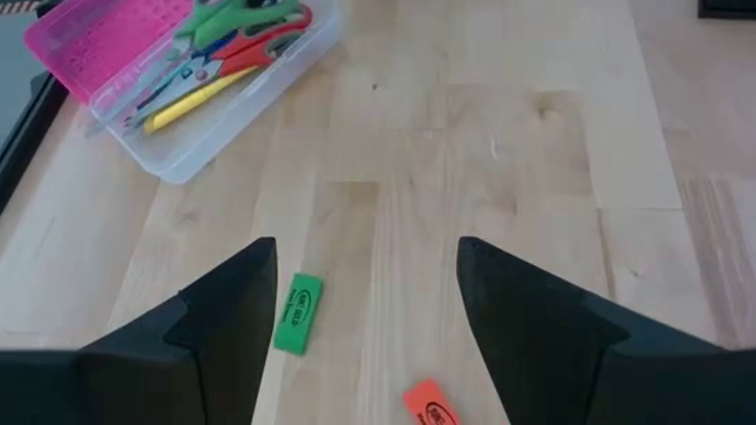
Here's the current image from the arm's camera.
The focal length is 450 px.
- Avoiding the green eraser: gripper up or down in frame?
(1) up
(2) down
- 1
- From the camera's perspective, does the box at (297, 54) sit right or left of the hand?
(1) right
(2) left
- 2
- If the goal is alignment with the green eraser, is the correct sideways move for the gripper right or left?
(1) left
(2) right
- 1
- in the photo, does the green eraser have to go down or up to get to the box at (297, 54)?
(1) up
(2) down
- 1
